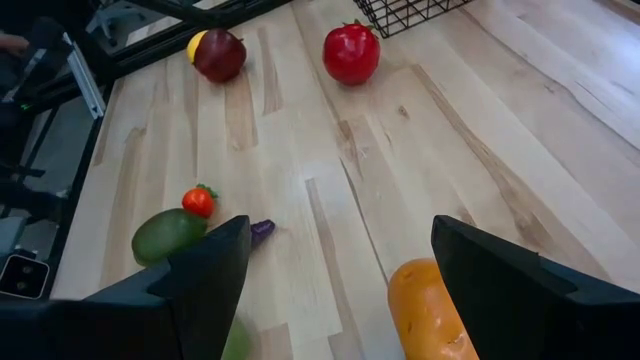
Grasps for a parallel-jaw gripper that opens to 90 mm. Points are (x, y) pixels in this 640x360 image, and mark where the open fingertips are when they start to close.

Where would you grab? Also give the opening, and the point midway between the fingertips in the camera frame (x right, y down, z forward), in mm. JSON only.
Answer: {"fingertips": [[324, 76], [379, 39]], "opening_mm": 83, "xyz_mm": [39, -143, 385]}

